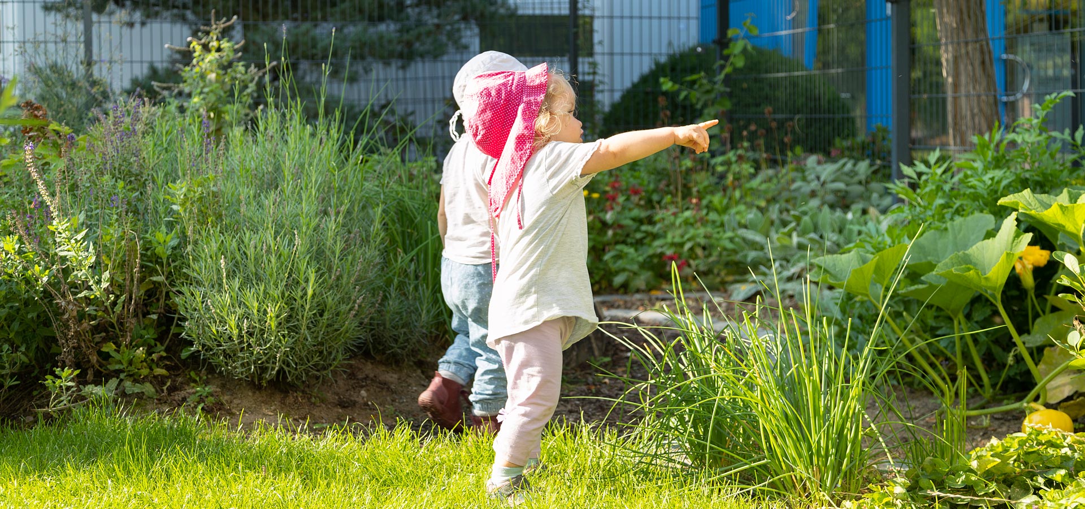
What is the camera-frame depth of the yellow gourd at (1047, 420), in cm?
278.7
